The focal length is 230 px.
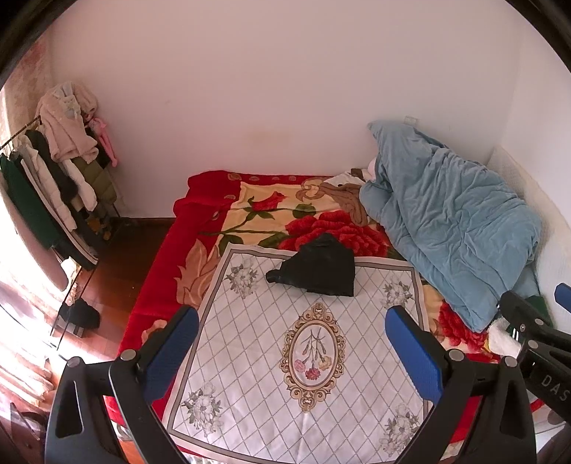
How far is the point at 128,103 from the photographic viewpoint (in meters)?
0.99

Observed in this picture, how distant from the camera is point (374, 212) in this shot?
975 mm

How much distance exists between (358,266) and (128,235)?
6.102 ft

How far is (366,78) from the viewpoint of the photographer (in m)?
0.86

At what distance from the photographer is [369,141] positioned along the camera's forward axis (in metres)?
1.10

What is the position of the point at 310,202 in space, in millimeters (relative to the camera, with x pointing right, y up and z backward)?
(125, 148, -1134)

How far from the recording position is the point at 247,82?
944 mm

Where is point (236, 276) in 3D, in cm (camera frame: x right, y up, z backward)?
(-18.4, -16.9, -83.3)

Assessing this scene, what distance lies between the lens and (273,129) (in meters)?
1.13

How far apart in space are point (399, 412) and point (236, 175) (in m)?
1.38

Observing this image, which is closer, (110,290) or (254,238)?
(254,238)

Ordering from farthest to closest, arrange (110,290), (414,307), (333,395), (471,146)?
(110,290)
(471,146)
(414,307)
(333,395)

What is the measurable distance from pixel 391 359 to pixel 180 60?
159.8cm

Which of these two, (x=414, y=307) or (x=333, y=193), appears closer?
(x=414, y=307)

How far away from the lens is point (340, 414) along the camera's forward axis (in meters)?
0.47

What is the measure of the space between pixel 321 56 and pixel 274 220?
82.8 cm

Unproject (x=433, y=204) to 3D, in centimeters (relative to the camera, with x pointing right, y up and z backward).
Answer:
(60.3, 11.9, -78.1)

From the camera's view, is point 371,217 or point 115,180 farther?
point 115,180

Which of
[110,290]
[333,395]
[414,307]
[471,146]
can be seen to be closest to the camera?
[333,395]

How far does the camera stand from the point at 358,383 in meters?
0.54

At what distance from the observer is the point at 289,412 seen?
48.7cm

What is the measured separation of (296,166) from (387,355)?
1.06m

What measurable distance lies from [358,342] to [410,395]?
10.22 inches
